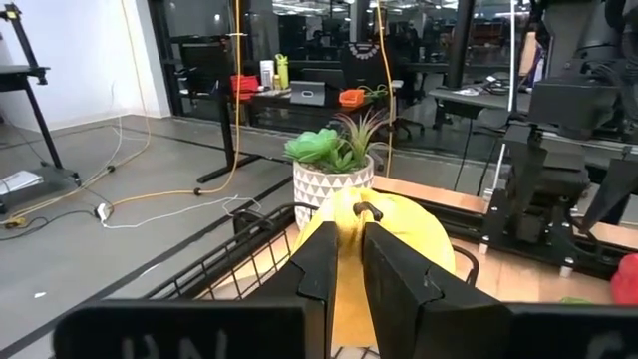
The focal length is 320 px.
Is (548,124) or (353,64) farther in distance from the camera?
(353,64)

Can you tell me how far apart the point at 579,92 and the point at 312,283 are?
0.301 meters

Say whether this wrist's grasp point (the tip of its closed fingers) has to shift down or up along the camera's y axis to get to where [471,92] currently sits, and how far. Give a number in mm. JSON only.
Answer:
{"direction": "up", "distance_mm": 320}

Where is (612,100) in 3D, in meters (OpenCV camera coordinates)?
(0.232, -0.066, 0.254)

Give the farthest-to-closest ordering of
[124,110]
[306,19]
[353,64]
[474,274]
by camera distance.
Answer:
[124,110], [306,19], [353,64], [474,274]

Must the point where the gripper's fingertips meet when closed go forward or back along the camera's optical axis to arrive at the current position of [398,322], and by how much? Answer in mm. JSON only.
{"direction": "back", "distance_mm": 43}

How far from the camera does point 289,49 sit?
3.405 metres

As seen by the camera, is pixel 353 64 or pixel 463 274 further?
pixel 353 64

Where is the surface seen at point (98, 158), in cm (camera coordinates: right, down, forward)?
(-225.3, -24.7, 322.2)

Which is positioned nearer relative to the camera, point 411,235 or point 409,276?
point 409,276

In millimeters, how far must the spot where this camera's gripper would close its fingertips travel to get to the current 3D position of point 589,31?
343

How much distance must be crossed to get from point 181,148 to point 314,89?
194.1 cm

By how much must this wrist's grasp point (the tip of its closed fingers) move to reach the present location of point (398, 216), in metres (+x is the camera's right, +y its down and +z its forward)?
(0.017, -0.007, 0.006)

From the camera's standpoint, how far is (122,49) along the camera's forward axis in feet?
12.658

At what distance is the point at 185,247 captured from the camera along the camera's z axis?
1921mm

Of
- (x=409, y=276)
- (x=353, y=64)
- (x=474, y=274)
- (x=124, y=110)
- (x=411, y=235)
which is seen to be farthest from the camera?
(x=124, y=110)

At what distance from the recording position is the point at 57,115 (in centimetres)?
361.6

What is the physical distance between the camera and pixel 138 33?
3915mm

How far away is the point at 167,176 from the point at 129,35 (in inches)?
85.83

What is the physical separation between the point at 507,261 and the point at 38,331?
5.840 ft

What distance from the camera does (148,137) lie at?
150.19 inches

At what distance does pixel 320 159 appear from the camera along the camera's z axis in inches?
20.83

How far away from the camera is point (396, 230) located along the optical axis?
0.112m

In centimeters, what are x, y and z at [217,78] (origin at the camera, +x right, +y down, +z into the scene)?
(-88.5, -88.8, 273.7)

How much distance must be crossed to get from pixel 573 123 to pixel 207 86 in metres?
2.980

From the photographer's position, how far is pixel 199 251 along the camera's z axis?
189.2cm

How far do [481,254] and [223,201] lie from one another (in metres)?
2.212
